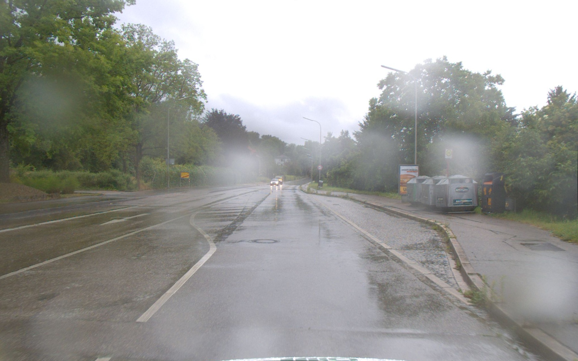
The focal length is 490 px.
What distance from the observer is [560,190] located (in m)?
17.9

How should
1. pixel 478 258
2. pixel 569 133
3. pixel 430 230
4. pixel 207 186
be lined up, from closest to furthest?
pixel 478 258
pixel 430 230
pixel 569 133
pixel 207 186

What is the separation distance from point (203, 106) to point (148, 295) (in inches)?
2700

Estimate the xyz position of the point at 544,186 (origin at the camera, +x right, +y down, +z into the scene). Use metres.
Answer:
(9.35, 0.34, 18.10)

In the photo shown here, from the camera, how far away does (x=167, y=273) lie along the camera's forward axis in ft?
25.5

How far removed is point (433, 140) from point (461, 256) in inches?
1352

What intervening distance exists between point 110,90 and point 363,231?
1542 centimetres

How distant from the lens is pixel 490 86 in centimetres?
4483

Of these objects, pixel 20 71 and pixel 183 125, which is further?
pixel 183 125

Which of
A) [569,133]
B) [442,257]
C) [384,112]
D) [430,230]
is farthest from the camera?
[384,112]

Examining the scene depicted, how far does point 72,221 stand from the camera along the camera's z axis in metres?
15.7

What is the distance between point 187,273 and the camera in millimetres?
7892

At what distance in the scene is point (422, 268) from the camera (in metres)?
8.66

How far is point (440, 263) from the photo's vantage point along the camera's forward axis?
30.7ft

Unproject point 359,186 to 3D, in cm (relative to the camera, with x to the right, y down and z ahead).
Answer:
(798, 98, 5899)

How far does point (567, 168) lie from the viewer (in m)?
17.0

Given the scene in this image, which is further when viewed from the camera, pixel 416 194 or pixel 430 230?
pixel 416 194

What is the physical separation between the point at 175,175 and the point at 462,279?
155 feet

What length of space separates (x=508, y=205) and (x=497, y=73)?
2749cm

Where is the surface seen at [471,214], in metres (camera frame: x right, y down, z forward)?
(7.37, 1.48, 20.19)

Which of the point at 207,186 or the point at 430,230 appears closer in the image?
the point at 430,230

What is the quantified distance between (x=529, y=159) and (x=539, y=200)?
1.60 meters

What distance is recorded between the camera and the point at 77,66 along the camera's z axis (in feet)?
77.2
